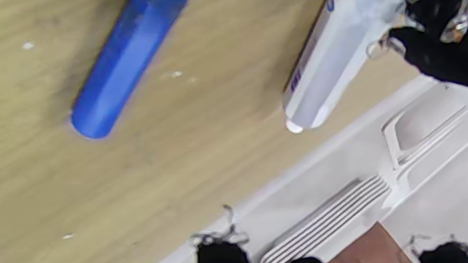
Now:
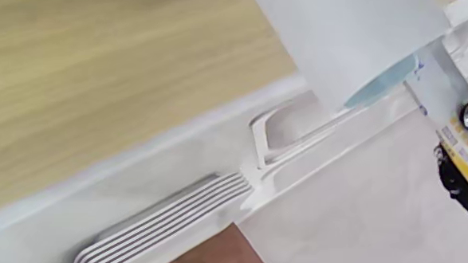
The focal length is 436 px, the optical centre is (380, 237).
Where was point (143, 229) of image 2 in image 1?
[308, 233]
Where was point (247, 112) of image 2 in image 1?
[379, 119]
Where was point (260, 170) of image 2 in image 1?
[395, 171]
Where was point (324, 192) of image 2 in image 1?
[454, 184]
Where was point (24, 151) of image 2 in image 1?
[233, 182]
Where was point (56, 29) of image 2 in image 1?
[275, 92]
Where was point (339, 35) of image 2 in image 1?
out of view
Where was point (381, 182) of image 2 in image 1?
out of view
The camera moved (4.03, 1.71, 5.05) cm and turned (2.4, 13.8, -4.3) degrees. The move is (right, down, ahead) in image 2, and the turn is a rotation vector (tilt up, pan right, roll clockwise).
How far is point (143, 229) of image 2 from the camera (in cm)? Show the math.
Match in image 1: (308, 233)
Lens distortion: small
Corrected for the turn = (308, 233) rotated by (-2.4, -13.8, 4.3) degrees = (193, 242)
Disparity in x = 193 - 143 = 50 px
Pixels from centre = 193 - 380 = -187 px
Depth = (focal length * move right - pixels from centre * move ahead) / disparity = (436 * 4.03 - (-187) * 5.05) / 50 = (1757.08 - (-944.35)) / 50 = 2701.43 / 50 = 54.0 cm
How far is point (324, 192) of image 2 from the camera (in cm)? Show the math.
Match in image 1: (454, 184)
Lens distortion: small
Corrected for the turn = (454, 184) rotated by (-2.4, -13.8, 4.3) degrees = (351, 205)
Disparity in x = 351 - 324 = 27 px
Pixels from centre = 351 - 380 = -29 px
Depth = (focal length * move right - pixels from centre * move ahead) / disparity = (436 * 4.03 - (-29) * 5.05) / 27 = (1757.08 - (-146.45)) / 27 = 1903.53 / 27 = 70.5 cm
